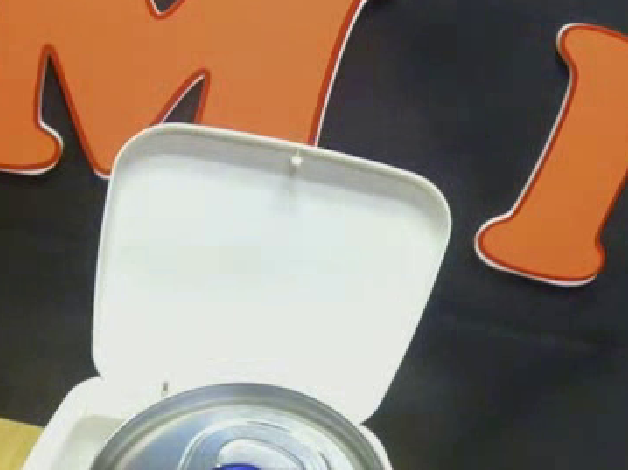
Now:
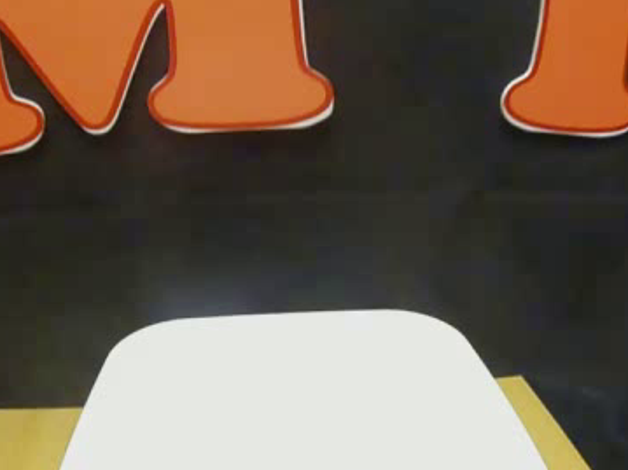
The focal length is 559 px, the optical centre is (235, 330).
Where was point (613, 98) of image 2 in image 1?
[580, 250]
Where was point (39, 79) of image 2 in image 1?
[69, 113]
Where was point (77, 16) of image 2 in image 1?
[123, 65]
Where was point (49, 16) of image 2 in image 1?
[98, 57]
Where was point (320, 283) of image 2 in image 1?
hidden
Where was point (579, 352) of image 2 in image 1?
[484, 469]
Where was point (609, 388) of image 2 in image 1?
out of view
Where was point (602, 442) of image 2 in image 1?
out of view
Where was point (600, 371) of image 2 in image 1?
out of view
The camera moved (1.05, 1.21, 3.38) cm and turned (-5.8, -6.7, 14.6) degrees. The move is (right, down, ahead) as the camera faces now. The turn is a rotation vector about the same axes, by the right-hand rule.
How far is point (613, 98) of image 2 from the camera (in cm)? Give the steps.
Match in image 1: (580, 250)
Lens distortion: too large to triangulate
Depth by eye ≈ 36.7 cm
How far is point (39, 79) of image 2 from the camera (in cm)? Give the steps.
Match in image 1: (69, 113)
Lens distortion: too large to triangulate
Depth by eye ≈ 36.9 cm
